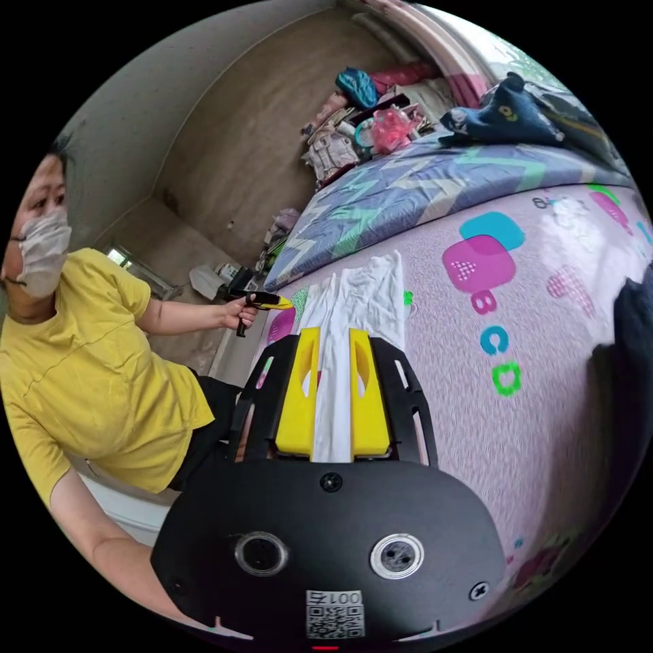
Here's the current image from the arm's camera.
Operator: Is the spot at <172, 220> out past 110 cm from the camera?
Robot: yes
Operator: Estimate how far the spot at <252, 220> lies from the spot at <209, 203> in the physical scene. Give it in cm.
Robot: 83.3 cm
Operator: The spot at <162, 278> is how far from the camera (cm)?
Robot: 228.1 cm
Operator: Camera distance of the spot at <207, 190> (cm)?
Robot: 215.9 cm
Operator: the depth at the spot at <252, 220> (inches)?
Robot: 104.4 in
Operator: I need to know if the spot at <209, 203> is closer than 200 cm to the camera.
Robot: no
